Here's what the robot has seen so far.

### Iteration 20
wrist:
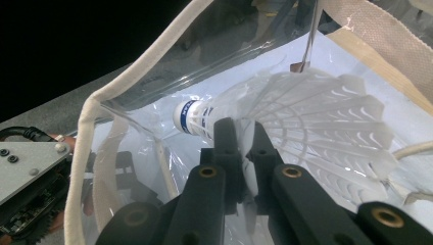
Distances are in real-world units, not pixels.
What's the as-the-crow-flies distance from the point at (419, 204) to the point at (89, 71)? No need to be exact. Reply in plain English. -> The distance of the point at (419, 204) from the point at (89, 71) is about 1304 millimetres.
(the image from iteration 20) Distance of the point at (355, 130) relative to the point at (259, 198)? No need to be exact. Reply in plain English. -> A string stretched from the point at (259, 198) to the point at (355, 130) would measure 127 millimetres.
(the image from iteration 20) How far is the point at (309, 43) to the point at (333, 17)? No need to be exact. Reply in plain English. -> Taking depth into account, the point at (309, 43) and the point at (333, 17) are 79 millimetres apart.

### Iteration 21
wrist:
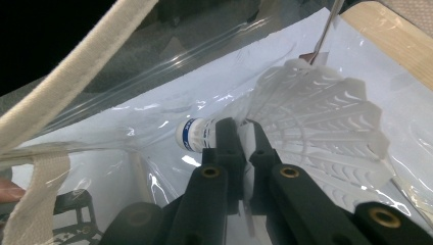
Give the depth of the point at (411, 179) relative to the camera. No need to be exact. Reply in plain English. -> The camera is separated from the point at (411, 179) by 221 millimetres.
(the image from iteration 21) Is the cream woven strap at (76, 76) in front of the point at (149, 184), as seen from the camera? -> Yes.
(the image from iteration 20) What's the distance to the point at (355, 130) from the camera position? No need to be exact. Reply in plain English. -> The camera's distance to the point at (355, 130) comes out to 164 millimetres.
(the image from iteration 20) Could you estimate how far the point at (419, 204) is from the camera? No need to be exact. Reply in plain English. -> The point at (419, 204) sits 244 millimetres from the camera.
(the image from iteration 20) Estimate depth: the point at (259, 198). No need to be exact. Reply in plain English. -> Relative to the camera, the point at (259, 198) sits at a depth of 75 millimetres.
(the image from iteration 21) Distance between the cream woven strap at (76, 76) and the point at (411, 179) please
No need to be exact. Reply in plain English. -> The cream woven strap at (76, 76) and the point at (411, 179) sit about 293 millimetres from each other.
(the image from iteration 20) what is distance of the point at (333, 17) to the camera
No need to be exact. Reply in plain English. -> In camera coordinates, the point at (333, 17) has a depth of 203 millimetres.
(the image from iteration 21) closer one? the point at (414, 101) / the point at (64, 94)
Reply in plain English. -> Of the point at (64, 94) and the point at (414, 101), the one nearer the lens is the point at (64, 94).
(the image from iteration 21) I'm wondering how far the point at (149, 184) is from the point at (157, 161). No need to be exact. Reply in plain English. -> From the point at (157, 161) to the point at (149, 184) it is 30 millimetres.
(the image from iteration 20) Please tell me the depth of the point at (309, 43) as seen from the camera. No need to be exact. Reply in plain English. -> The camera is separated from the point at (309, 43) by 281 millimetres.
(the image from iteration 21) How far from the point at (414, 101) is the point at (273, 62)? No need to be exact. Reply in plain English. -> The real-world distance between the point at (273, 62) and the point at (414, 101) is approximately 171 millimetres.
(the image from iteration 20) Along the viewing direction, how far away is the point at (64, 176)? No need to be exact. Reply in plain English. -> Looking through the camera, the point at (64, 176) is about 178 millimetres away.
